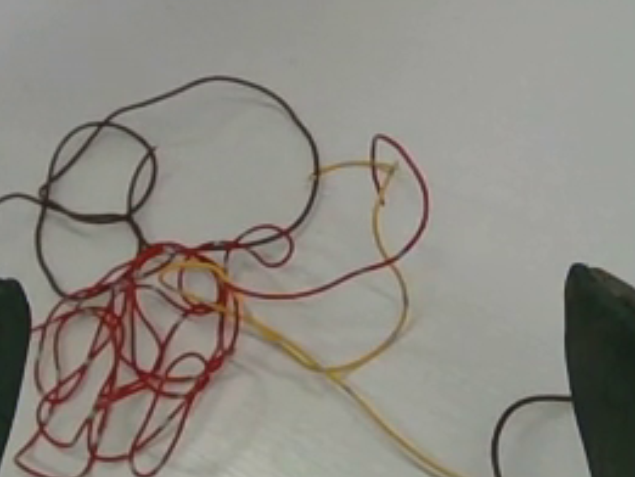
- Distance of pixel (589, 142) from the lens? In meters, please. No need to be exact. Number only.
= 0.34
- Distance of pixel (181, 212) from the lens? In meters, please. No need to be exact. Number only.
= 0.36
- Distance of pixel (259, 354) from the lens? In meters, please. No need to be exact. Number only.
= 0.32
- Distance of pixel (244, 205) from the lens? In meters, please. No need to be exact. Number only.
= 0.36
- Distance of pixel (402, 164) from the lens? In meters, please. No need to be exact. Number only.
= 0.35
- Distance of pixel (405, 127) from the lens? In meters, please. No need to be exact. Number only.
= 0.36
